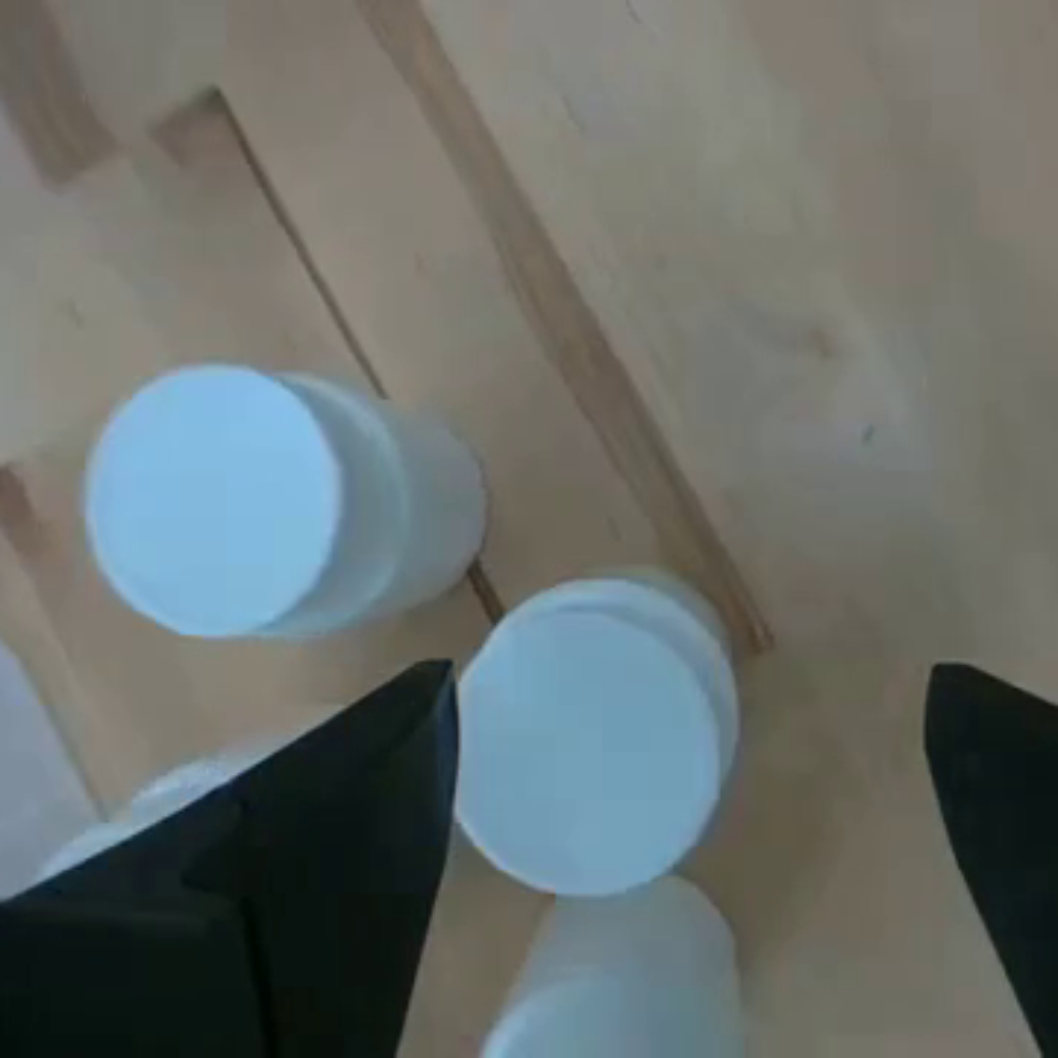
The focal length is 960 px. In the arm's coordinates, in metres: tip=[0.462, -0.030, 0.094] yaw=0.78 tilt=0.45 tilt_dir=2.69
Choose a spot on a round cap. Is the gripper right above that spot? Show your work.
Round cap: at (213, 471)
Spot straight below the gripper: (702, 697)
Gap right in the picture ~ -0.062 m
Gap up in the picture ~ 0.029 m
Picture right, in the arm's axes = (cos(yaw), sin(yaw)) = (cos(0.78), sin(0.78)) = (0.711, 0.703)
Picture up, in the arm's axes = (-sin(yaw), cos(yaw)) = (-0.703, 0.711)
Move = gap right * picture right + gap up * picture up = -0.062 * (0.711, 0.703) + 0.029 * (-0.703, 0.711) = (-0.064, -0.023) m
Goal = tip + move = (0.462, -0.030) + (-0.064, -0.023) = (0.398, -0.053) m
Distance to move = sqrt((-0.064)**2 + (-0.023)**2) = 0.068 m
Lined up (within 0.02 m)? 0.068 >= 0.02, so no
